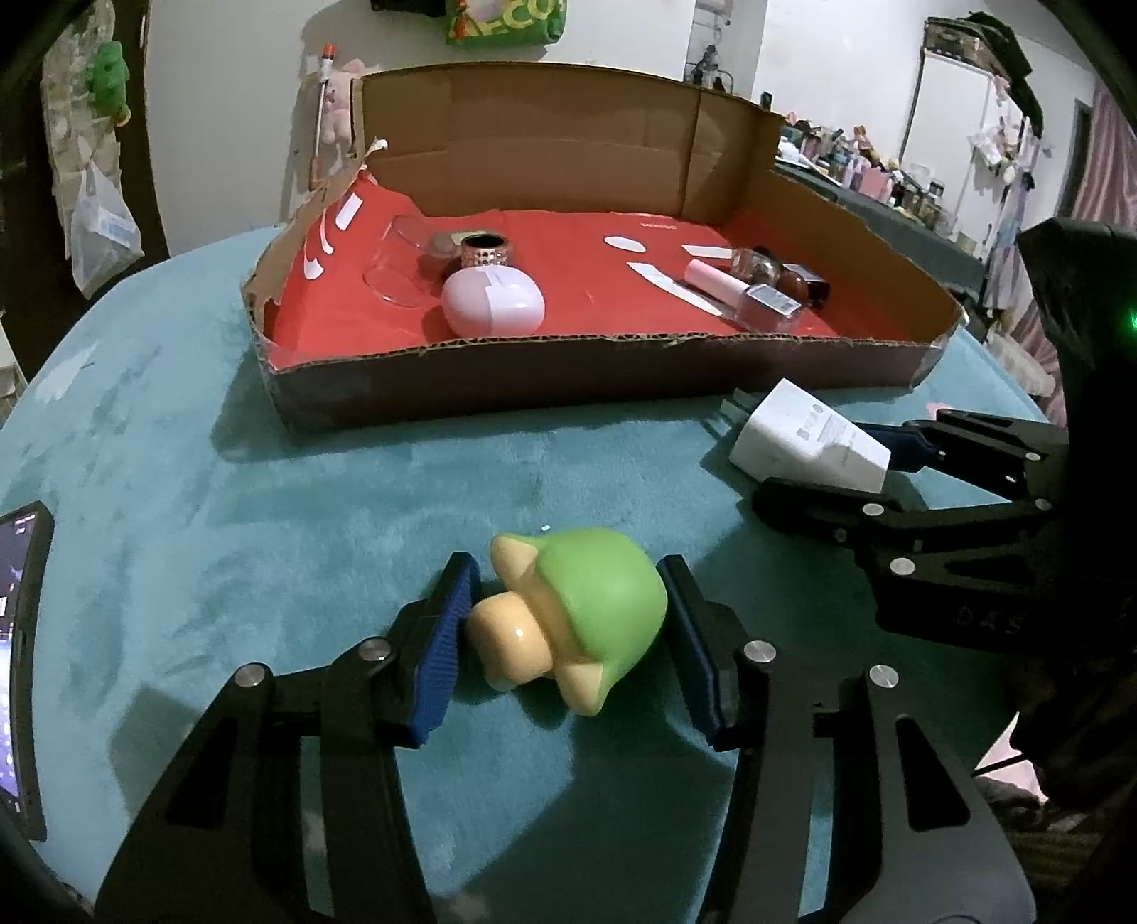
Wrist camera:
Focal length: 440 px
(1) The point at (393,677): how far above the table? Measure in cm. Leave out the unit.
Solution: 3.2
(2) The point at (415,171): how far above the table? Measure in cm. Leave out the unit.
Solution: 4.3
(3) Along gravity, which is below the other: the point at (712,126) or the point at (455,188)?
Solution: point at (455,188)
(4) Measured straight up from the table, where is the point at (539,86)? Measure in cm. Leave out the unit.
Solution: 11.5
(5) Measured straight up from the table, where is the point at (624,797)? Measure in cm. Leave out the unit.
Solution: 0.0
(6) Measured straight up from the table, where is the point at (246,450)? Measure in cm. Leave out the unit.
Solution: 0.0
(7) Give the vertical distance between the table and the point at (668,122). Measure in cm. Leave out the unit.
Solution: 9.5
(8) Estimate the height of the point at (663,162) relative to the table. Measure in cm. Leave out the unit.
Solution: 5.4
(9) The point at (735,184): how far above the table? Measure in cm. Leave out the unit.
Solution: 4.5
